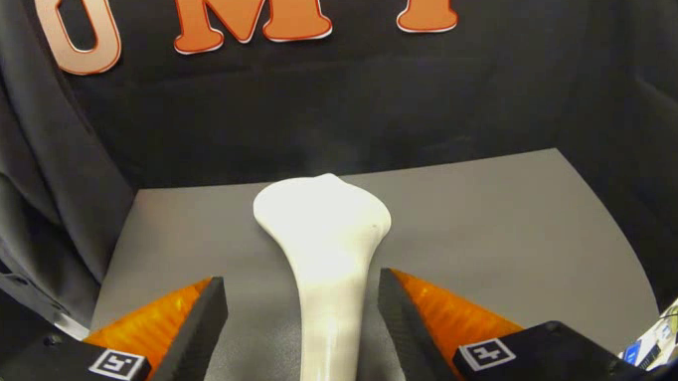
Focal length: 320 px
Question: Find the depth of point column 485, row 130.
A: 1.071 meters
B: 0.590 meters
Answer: A

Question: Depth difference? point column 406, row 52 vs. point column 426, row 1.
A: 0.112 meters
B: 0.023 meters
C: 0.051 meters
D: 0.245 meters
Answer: A

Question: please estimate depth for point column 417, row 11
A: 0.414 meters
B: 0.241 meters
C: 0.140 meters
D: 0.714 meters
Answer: D

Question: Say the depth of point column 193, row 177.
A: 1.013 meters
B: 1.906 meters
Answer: A

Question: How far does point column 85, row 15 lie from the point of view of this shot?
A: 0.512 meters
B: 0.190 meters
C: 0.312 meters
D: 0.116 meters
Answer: A

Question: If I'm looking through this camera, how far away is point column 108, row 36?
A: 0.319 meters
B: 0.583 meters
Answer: B

